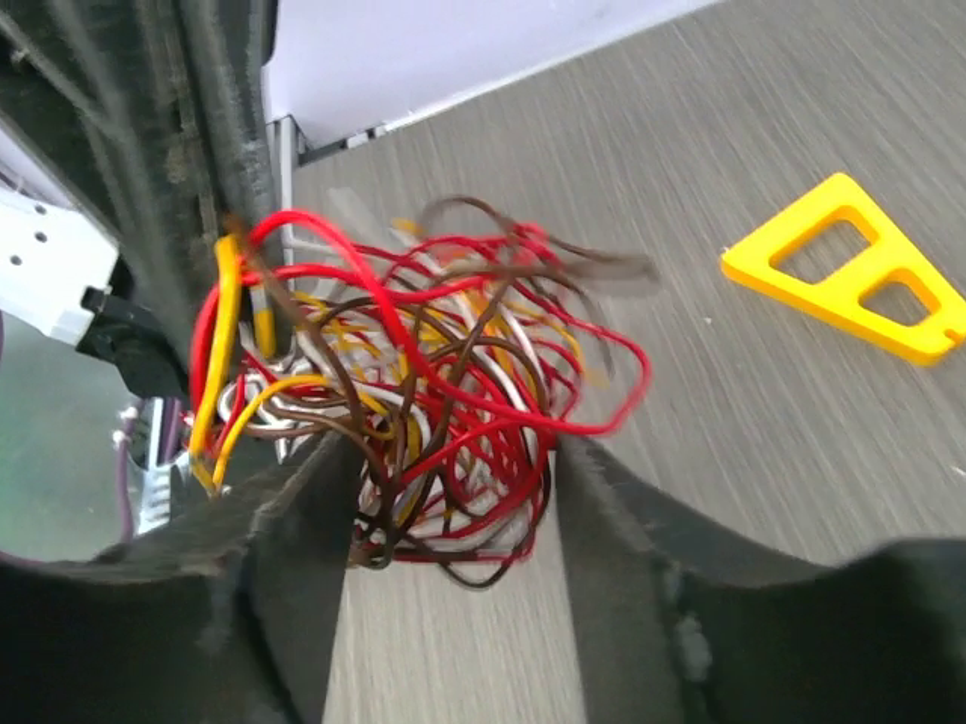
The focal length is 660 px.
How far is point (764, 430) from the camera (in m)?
0.365
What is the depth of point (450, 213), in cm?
52.3
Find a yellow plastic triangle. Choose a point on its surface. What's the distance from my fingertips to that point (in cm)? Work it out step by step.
Where the fingertips would meet: pixel (454, 438), depth: about 14.9 cm
Yellow plastic triangle: pixel (830, 297), depth: about 37.3 cm
Ahead = object depth - fingertip depth = 37.3 - 14.9 = 22.4 cm
Right of the fingertips: about 21.1 cm
Down from the fingertips: about -5.5 cm
Distance = sqrt(ahead^2 + right^2 + down^2) = sqrt(22.4^2 + 21.1^2 + (-5.5)^2) = 31.3 cm
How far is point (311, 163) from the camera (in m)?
0.611
